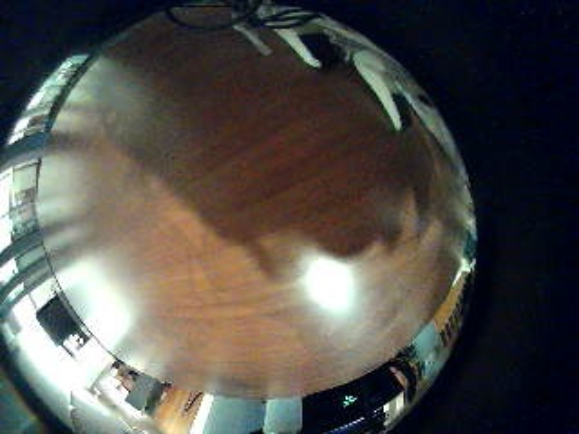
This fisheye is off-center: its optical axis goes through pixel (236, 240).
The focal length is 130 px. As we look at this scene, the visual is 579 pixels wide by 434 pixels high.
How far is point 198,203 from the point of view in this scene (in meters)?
0.04

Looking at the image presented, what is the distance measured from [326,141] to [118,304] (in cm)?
14.0

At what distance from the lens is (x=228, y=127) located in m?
0.03

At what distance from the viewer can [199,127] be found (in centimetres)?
3.1

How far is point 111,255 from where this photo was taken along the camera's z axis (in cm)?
5.5

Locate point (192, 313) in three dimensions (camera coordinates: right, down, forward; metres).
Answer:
(-0.020, 0.034, 0.057)

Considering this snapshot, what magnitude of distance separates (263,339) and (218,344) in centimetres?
2.6

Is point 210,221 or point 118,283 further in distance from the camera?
point 118,283

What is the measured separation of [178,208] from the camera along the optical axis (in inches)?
1.59

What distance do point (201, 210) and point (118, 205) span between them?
1.55 inches

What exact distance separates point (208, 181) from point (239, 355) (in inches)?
3.54

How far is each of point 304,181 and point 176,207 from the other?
1.51 inches

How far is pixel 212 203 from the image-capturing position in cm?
3.8

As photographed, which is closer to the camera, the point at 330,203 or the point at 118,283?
the point at 330,203

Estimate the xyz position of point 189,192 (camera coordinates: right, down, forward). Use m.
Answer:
(-0.014, -0.014, 0.038)

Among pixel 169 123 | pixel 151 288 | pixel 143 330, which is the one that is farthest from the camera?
pixel 143 330

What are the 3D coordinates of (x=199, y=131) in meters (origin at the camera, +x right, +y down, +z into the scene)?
(-0.010, -0.031, 0.031)

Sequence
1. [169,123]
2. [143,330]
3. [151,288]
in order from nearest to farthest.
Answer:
[169,123]
[151,288]
[143,330]

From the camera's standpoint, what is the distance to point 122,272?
57 millimetres

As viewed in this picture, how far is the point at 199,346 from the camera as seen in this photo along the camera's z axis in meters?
0.07

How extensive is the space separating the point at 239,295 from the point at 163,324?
0.06 meters

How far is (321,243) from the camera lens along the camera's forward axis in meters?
0.04
